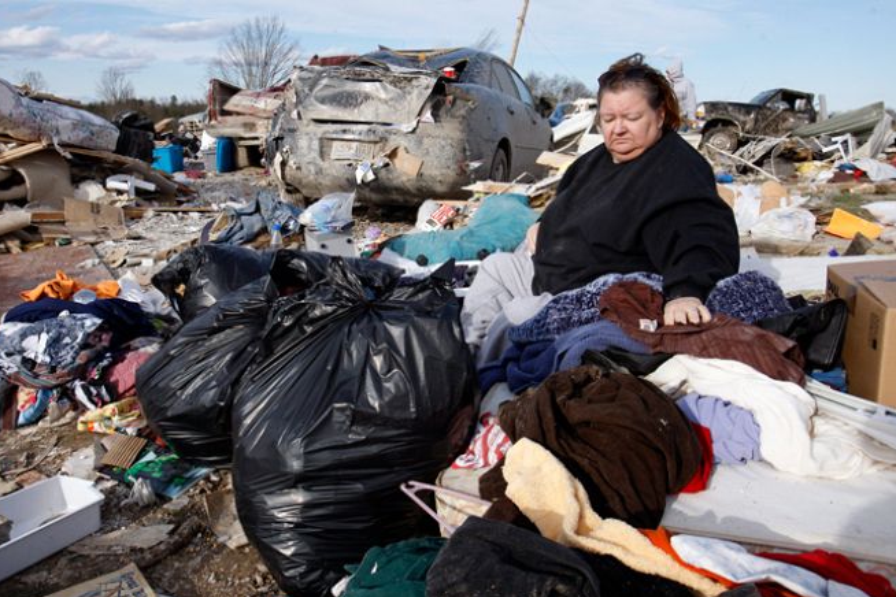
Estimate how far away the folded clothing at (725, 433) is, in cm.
175.3
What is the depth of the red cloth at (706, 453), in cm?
166.0
